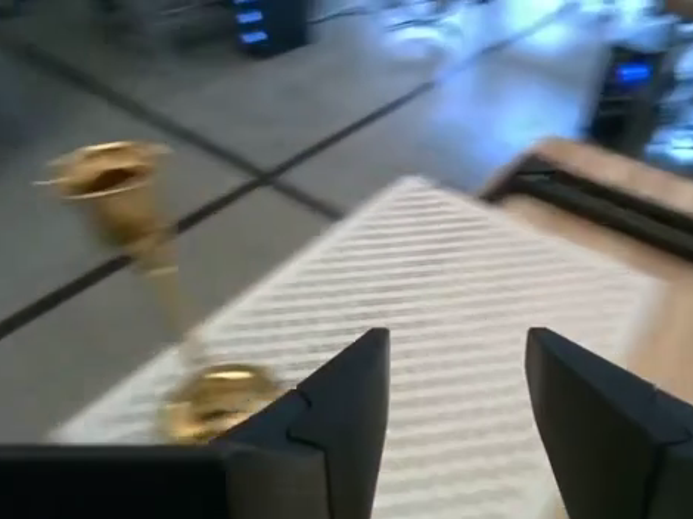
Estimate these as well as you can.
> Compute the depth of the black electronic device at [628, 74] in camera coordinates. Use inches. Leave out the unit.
90.1
